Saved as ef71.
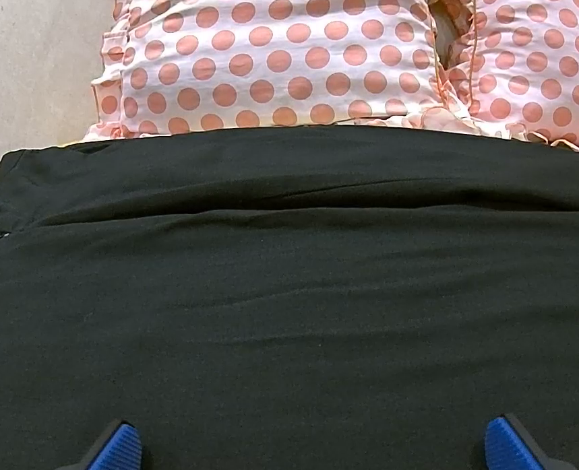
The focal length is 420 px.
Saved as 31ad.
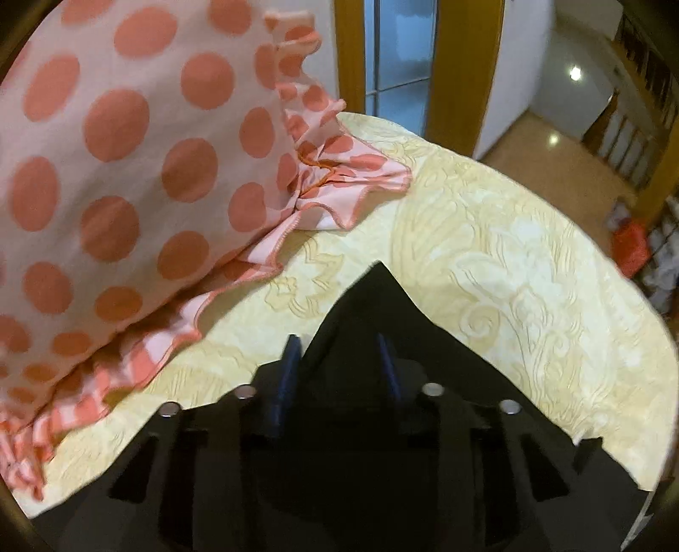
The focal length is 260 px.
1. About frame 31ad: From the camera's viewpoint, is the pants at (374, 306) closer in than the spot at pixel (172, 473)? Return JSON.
{"value": false}
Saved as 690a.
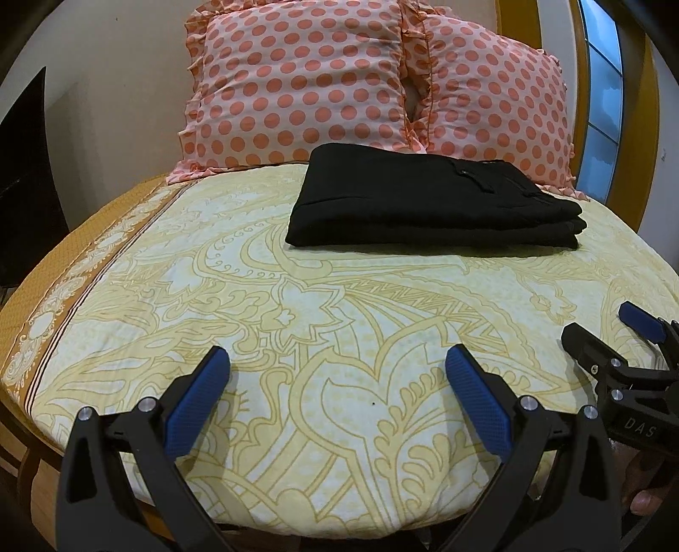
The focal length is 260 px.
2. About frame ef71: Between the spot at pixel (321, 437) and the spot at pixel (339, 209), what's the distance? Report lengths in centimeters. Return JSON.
{"value_cm": 13.8}
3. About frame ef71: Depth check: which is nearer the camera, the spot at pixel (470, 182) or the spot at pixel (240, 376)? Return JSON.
{"value": "spot at pixel (240, 376)"}
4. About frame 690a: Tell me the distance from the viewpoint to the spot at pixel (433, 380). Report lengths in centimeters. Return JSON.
{"value_cm": 10.5}
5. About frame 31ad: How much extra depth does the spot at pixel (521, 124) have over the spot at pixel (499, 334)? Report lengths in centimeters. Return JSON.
{"value_cm": 163.5}
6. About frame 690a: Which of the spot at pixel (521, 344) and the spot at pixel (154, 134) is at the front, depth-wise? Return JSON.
{"value": "spot at pixel (521, 344)"}
